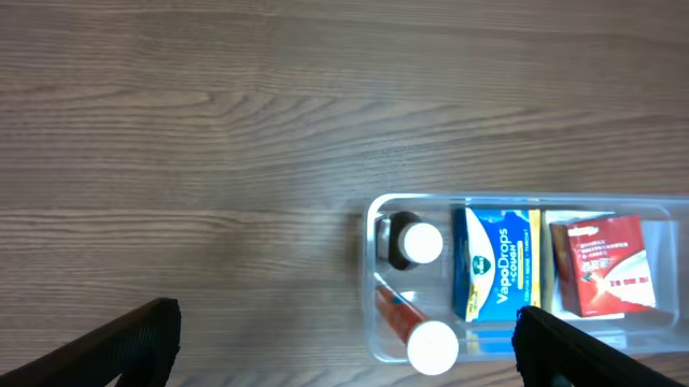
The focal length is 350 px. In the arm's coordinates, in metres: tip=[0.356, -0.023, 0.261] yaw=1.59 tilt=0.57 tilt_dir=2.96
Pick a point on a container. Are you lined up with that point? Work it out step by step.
Container: pixel (647, 332)
Where the gripper would land: (310, 251)
Gap right in the picture ≈ 0.316 m
Gap up in the picture ≈ -0.071 m
Picture right, in the arm's axes = (cos(yaw), sin(yaw)) = (cos(1.59), sin(1.59)) = (-0.019, 1.000)
Picture up, in the arm's axes = (-sin(yaw), cos(yaw)) = (-1.000, -0.019)
Move = gap right × picture right + gap up × picture up = 0.316 × (-0.019, 1.000) + (-0.071) × (-1.000, -0.019) = (0.065, 0.317) m
Target = tip + move = (0.356, -0.023) + (0.065, 0.317) = (0.421, 0.294) m
Distance to move = √(0.065² + 0.317²) = 0.324 m
Lined up (within 0.02 m)? 0.324 ≥ 0.02, so no
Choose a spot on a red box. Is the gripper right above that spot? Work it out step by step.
Red box: pixel (604, 269)
Where the gripper would land: (310, 251)
Gap right in the picture ≈ 0.267 m
Gap up in the picture ≈ -0.011 m
Picture right, in the arm's axes = (cos(yaw), sin(yaw)) = (cos(1.59), sin(1.59)) = (-0.019, 1.000)
Picture up, in the arm's axes = (-sin(yaw), cos(yaw)) = (-1.000, -0.019)
Move = gap right × picture right + gap up × picture up = 0.267 × (-0.019, 1.000) + (-0.011) × (-1.000, -0.019) = (0.006, 0.267) m
Target = tip + move = (0.356, -0.023) + (0.006, 0.267) = (0.362, 0.244) m
Distance to move = √(0.006² + 0.267²) = 0.267 m
Lined up (within 0.02 m)? 0.267 ≥ 0.02, so no
